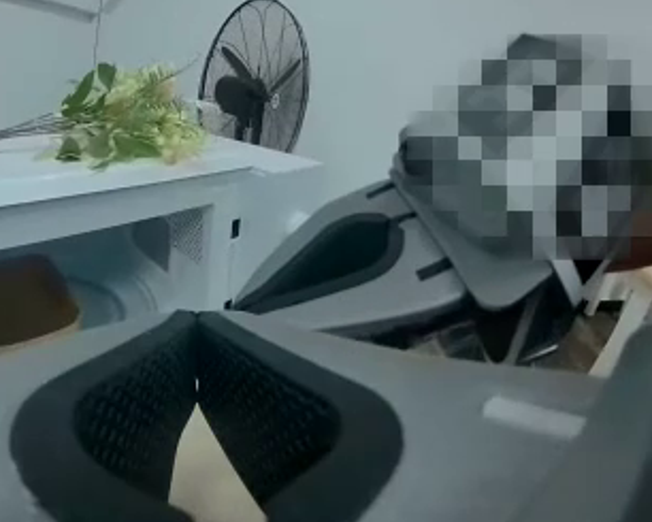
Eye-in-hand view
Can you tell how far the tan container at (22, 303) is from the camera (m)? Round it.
0.29 meters
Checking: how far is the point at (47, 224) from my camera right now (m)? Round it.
0.16 meters
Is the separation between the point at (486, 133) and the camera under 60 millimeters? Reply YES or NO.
NO
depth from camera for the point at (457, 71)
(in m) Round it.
1.47 meters
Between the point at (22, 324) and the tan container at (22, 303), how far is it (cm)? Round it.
3 centimeters
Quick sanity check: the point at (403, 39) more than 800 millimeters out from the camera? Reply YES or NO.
YES
